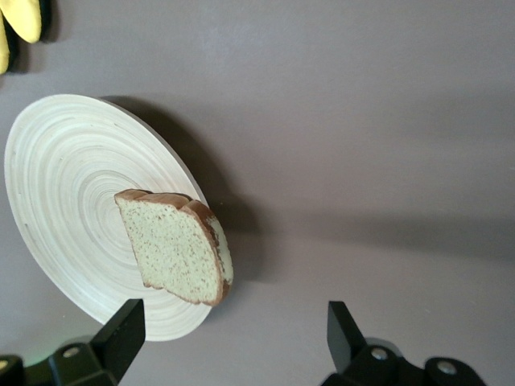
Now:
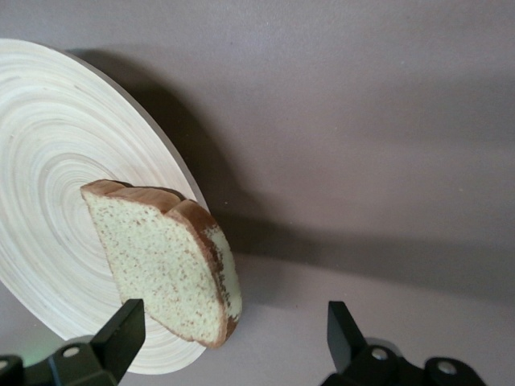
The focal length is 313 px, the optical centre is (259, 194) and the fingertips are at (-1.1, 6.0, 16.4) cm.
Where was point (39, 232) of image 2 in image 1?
[76, 232]
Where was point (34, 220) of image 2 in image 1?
[72, 223]
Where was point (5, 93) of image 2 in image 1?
[60, 128]
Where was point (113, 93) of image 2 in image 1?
[140, 127]
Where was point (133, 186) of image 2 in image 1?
[153, 193]
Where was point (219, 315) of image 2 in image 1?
[217, 278]
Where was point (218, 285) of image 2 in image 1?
[215, 256]
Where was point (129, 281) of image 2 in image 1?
[150, 264]
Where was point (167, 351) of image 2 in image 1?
[180, 320]
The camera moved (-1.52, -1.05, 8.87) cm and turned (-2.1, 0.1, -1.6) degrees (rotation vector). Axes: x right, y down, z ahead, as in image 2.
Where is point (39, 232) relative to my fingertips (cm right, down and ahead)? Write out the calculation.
In image 1: (76, 232)
Lens distortion: small
Without the rotation = (76, 232) rotated by (2.1, -0.1, 1.6) degrees = (75, 215)
Parallax in x = 75 - 39 = 36 px
Pixels from centre = 75 - 259 = -184 px
Depth = (focal length * move right - pixels from centre * move ahead) / parallax = (313 * (-1.52) - (-184) * 8.87) / 36 = (-475.76 - (-1632.08)) / 36 = 1156.32 / 36 = 32.1 cm
Right of the camera ≈ -22.8 cm
Down from the camera ≈ 4.0 cm
Offset = (right, down, depth) - fingertips = (-22.8, 4.0, 32.1) - (-1.1, 6.0, 16.4) = (-21.7, -2.0, 15.7) cm
Between the fingers? no
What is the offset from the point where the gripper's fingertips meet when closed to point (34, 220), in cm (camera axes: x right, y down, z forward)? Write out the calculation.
In image 1: (72, 223)
Lens distortion: small
Without the rotation = (72, 223) rotated by (2.1, -0.1, 1.6) degrees = (71, 206)
Parallax in x = 71 - 34 = 37 px
Pixels from centre = 71 - 259 = -188 px
Depth = (focal length * move right - pixels from centre * move ahead) / parallax = (313 * (-1.52) - (-188) * 8.87) / 37 = (-475.76 - (-1667.56)) / 37 = 1191.8 / 37 = 32.2 cm
Right of the camera ≈ -23.5 cm
Down from the camera ≈ 2.8 cm
Offset = (right, down, depth) - fingertips = (-23.5, 2.8, 32.2) - (-1.1, 6.0, 16.4) = (-22.4, -3.2, 15.8) cm
Between the fingers? no
